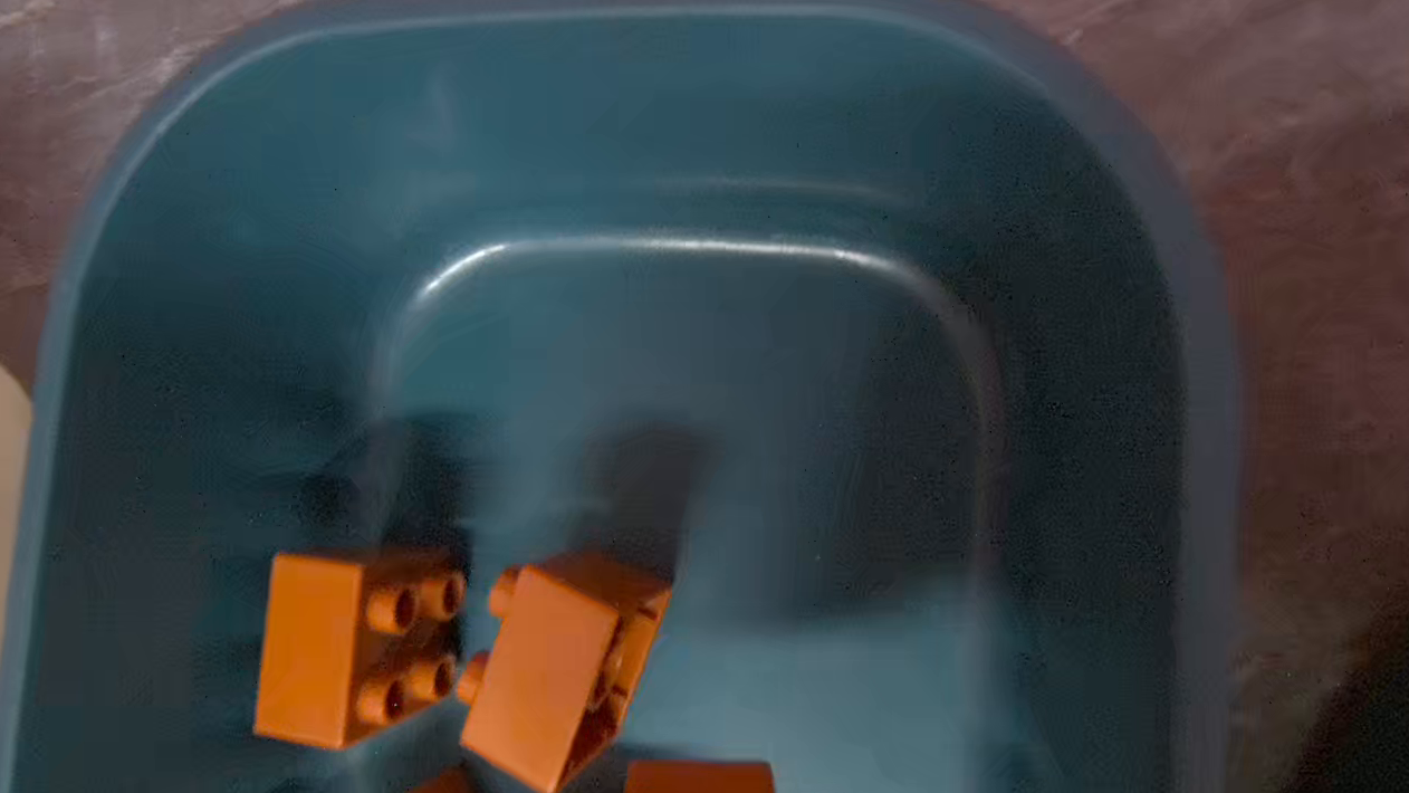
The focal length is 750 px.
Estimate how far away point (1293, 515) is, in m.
0.131
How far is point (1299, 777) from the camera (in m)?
0.127
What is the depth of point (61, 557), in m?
0.117
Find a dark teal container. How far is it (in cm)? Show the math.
Pixel: (605, 8)
Opposite edges: (17, 545), (1235, 545)
Size in the image = 1235 - 17 = 1218 px
Actual size: about 16.3 cm
Depth = focal length * actual size / size in the image = 750 * 16.3 / 1218 = 10.0 cm
